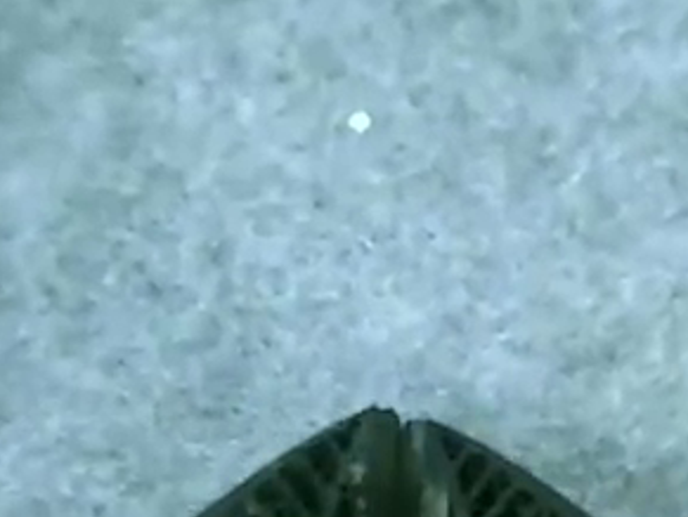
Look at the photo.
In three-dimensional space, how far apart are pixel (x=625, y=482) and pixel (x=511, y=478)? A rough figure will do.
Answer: 28 mm
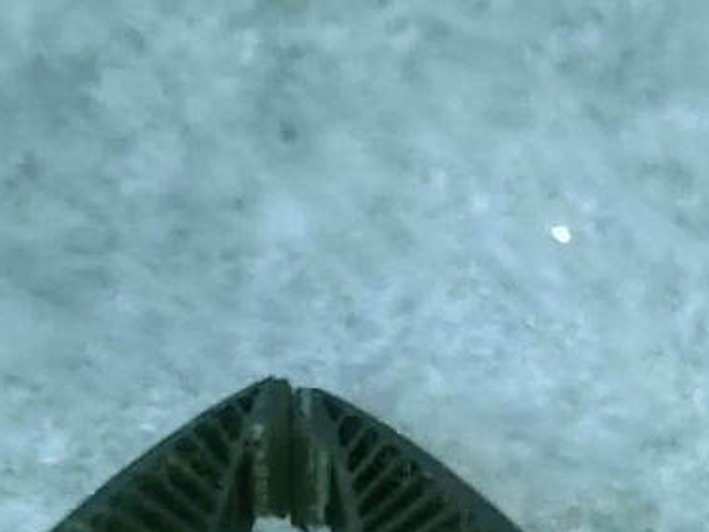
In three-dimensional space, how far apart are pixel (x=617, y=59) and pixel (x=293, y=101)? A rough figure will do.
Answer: 42 mm
